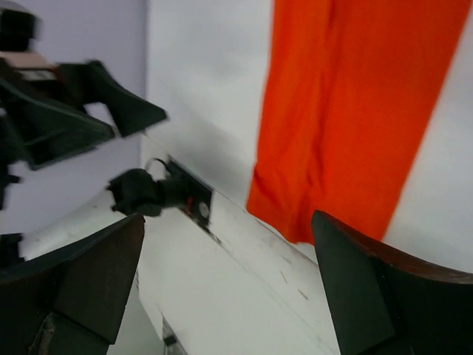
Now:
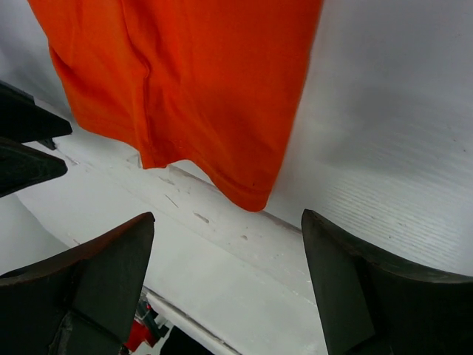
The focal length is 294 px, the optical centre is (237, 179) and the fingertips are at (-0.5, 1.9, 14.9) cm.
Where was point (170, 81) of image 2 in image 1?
[319, 196]
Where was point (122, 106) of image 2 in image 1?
[280, 204]
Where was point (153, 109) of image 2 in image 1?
[303, 209]
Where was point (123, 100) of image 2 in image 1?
[283, 201]
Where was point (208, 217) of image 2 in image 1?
[308, 295]
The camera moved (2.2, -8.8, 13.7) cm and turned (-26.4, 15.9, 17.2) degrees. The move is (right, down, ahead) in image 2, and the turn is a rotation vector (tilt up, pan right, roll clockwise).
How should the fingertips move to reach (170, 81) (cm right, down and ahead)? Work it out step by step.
In image 1: (319, 196)
Lens distortion: small
With the camera's turn undone = (319, 196) rotated by (26.4, -15.9, -17.2) degrees = (219, 42)
Disparity in x = 219 - 170 = 49 px
Pixels from centre = 219 - 237 = -18 px
Depth = (focal length × move right - pixels from centre × move ahead) / disparity = (294 × 2.2 - (-18) × 13.7) / 49 = (646.8 - (-246.6)) / 49 = 893.4 / 49 = 18.2 cm
Right of the camera = (x - centre x) × depth / focal length = (170 - 237) × 18.2 / 294 = -4.1 cm
Down from the camera = (y - centre y) × depth / focal length = (81 - 179) × 18.2 / 294 = -6.1 cm
From the fingertips = (right, down, depth) - fingertips = (-4.1, -6.1, 18.2) - (-0.5, 1.9, 14.9) = (-3.6, -8.0, 3.3) cm
Between the fingers? no
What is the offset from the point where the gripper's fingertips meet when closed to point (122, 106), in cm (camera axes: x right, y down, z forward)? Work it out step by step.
In image 1: (280, 204)
Lens distortion: small
With the camera's turn undone = (280, 204) rotated by (26.4, -15.9, -17.2) degrees = (182, 62)
Disparity in x = 182 - 122 = 60 px
Pixels from centre = 182 - 237 = -55 px
Depth = (focal length × move right - pixels from centre × move ahead) / disparity = (294 × 2.2 - (-55) × 13.7) / 60 = (646.8 - (-753.5)) / 60 = 1400.3 / 60 = 23.3 cm
Right of the camera ≈ -9.3 cm
Down from the camera ≈ -5.9 cm
From the fingertips = (right, down, depth) - fingertips = (-9.3, -5.9, 23.3) - (-0.5, 1.9, 14.9) = (-8.8, -7.8, 8.4) cm
Between the fingers? no
